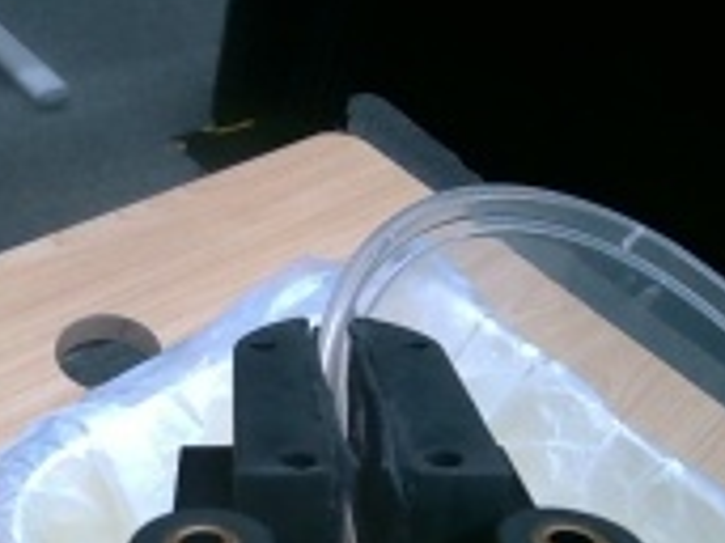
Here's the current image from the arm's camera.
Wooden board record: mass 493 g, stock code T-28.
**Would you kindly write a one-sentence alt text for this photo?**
A dark gripper holds clear, curved tubing above a container lined with a translucent plastic bag, set in a wooden surface.

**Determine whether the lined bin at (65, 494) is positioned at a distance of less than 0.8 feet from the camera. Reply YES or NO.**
YES

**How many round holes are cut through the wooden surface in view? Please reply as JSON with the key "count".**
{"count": 1}

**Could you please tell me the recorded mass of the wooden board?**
It is 493 g.

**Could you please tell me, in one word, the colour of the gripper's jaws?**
Black

